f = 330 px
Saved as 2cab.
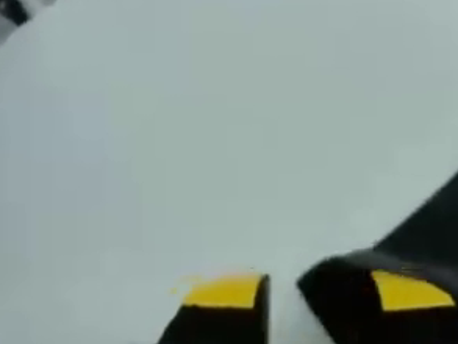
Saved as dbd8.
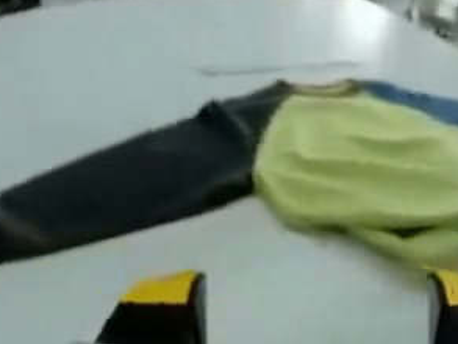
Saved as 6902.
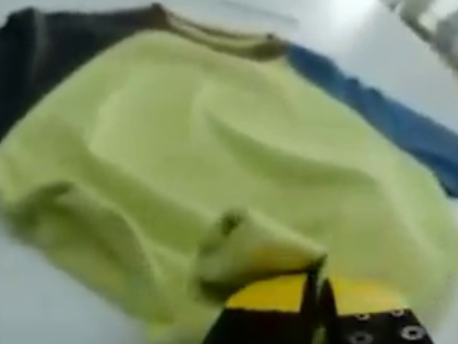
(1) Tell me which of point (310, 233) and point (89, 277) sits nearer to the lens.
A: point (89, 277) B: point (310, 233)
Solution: A
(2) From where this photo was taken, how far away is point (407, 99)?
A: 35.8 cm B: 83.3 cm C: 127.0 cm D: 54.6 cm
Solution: A
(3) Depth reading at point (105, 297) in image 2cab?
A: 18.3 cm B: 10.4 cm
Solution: A
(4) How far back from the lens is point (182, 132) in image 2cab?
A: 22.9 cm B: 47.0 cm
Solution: A
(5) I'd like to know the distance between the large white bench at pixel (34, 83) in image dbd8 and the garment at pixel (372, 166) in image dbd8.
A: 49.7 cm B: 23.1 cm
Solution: A
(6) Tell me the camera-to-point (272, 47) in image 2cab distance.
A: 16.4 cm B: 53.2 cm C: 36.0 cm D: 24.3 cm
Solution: D
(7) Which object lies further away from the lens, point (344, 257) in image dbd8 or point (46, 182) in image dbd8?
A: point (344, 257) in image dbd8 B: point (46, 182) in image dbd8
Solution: B
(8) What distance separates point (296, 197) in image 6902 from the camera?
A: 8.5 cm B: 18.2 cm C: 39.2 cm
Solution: B
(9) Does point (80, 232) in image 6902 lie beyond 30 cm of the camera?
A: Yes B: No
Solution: B
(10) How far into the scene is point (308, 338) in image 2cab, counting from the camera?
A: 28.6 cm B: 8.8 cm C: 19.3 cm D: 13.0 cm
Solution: D
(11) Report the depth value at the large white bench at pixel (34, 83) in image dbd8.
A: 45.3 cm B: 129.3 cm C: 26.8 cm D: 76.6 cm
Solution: A
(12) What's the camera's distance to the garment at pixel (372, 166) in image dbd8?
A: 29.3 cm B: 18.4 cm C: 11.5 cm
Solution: A
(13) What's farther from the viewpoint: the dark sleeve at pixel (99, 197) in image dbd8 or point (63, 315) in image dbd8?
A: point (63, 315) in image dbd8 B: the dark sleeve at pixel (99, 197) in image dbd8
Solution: B
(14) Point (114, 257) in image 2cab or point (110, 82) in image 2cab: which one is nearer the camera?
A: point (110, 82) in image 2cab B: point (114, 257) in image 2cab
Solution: B
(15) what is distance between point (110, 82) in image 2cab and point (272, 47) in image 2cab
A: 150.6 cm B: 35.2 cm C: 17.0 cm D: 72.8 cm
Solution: C
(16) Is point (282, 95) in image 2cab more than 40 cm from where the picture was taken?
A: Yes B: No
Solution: B
